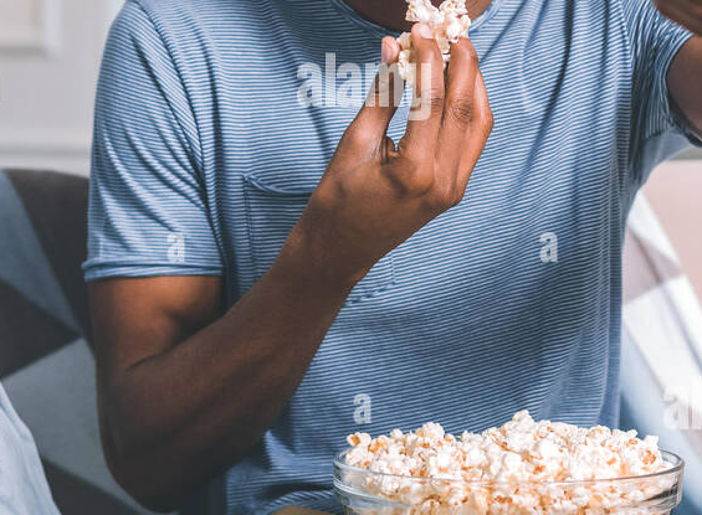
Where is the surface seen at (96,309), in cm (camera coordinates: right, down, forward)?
(-20, 4, 114)

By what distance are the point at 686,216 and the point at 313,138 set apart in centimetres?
57

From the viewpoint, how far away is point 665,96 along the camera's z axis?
3.80 feet

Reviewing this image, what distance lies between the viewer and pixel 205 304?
1.12 m

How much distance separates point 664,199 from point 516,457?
742 mm

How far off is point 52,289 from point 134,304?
25cm

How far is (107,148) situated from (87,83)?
1680mm

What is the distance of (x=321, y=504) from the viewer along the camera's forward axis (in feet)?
3.57

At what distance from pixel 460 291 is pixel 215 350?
0.70ft

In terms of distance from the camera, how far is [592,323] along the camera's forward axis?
1.18 meters

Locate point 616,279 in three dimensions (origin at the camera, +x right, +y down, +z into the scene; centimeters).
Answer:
(23, 2, 123)

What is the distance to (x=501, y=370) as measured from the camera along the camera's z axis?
114 cm

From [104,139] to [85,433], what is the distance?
0.30 m

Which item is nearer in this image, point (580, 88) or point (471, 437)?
point (471, 437)

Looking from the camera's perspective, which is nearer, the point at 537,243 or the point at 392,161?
the point at 392,161

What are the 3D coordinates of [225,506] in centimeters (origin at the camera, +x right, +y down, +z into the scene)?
(-10, 20, 117)

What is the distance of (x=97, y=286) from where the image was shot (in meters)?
1.13

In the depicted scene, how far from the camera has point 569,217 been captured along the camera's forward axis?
1149 millimetres

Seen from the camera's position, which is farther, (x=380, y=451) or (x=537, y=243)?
(x=537, y=243)

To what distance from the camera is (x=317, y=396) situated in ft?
3.66

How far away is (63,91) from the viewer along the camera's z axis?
2.79 m
